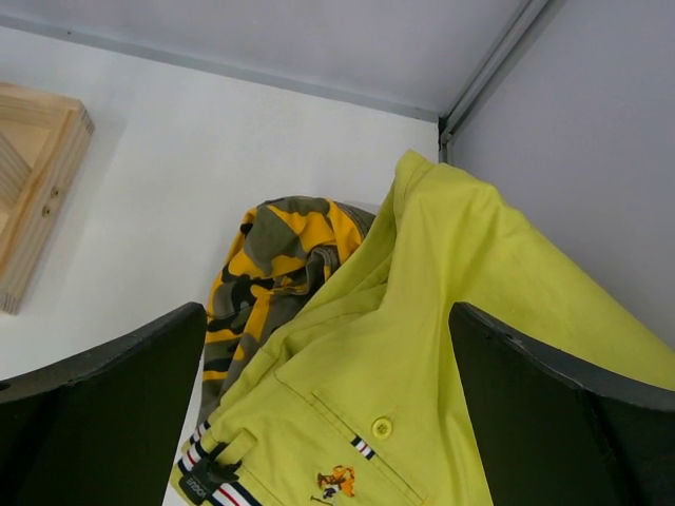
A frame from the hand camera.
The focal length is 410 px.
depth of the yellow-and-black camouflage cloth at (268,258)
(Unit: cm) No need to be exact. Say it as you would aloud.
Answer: thirty-two centimetres
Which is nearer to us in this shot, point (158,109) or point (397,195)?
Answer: point (397,195)
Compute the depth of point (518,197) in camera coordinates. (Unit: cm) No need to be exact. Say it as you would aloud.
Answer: forty-nine centimetres
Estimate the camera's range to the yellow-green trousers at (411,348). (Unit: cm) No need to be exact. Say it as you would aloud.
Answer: twenty-nine centimetres
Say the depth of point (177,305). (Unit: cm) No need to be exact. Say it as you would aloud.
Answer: forty-five centimetres
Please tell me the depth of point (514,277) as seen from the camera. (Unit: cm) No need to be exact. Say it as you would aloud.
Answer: twenty-seven centimetres
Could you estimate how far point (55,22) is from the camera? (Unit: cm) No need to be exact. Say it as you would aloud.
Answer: fifty-five centimetres
